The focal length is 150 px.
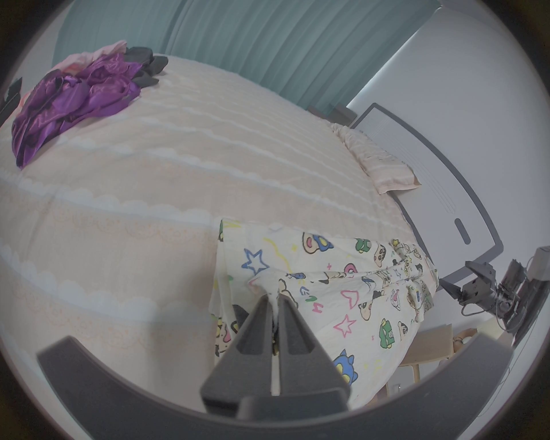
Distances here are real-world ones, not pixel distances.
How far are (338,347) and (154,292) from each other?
15.7 cm

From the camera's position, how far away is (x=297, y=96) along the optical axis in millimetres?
1172

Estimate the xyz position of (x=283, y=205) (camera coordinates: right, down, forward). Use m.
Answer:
(0.012, -0.019, 0.192)

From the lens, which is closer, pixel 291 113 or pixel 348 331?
pixel 348 331

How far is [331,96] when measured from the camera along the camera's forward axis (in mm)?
1231

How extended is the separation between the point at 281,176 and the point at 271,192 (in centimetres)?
4.8

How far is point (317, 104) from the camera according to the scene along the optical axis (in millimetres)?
1309

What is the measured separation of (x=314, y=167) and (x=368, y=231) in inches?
7.47

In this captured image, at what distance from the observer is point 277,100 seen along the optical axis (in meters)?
0.681

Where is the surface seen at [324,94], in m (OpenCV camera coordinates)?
(0.510, -1.293, 1.199)

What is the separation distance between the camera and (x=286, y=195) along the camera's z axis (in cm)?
20.8

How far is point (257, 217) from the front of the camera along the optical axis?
0.521 feet

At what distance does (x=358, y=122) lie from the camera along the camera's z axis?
113.4cm

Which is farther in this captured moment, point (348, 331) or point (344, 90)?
point (344, 90)

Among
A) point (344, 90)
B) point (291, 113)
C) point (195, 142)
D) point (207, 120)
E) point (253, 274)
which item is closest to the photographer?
point (253, 274)

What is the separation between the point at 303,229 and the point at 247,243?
0.091m

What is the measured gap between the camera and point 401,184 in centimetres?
68.3

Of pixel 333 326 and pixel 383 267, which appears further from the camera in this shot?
pixel 383 267

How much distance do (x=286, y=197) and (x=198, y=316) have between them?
171mm

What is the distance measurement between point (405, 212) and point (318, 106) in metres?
1.362

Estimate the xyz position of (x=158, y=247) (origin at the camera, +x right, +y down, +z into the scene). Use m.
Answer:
(-0.087, 0.020, 0.093)

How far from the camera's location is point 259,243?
12.3 centimetres

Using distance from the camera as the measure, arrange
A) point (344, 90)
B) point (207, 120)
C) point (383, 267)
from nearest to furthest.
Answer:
point (207, 120) < point (383, 267) < point (344, 90)
